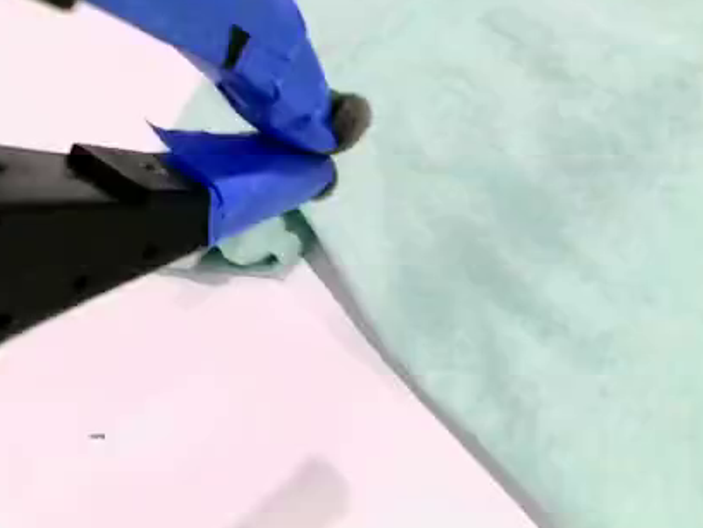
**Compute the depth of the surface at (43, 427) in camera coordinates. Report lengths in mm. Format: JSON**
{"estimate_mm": 222}

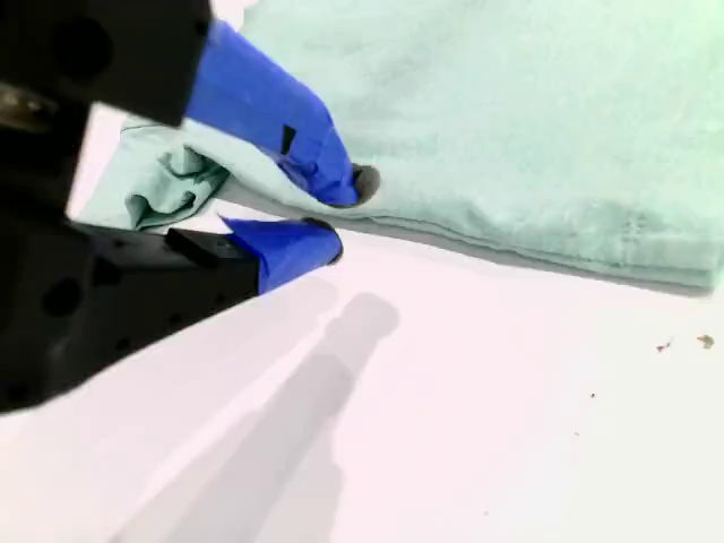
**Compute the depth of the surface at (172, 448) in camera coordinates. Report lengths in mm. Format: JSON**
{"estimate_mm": 142}

